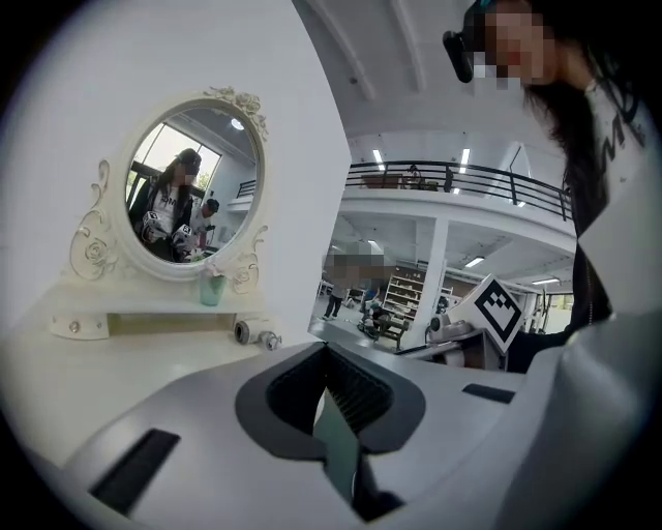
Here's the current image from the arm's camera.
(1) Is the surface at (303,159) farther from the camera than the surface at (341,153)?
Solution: No
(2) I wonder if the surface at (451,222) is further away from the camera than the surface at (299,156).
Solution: Yes
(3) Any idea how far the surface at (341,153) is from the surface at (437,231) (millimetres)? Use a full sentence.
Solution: The vector from the surface at (341,153) to the surface at (437,231) has a length of 2076 mm.
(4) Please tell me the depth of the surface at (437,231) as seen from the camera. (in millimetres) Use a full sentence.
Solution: The surface at (437,231) lies at roughly 2231 mm from the camera.
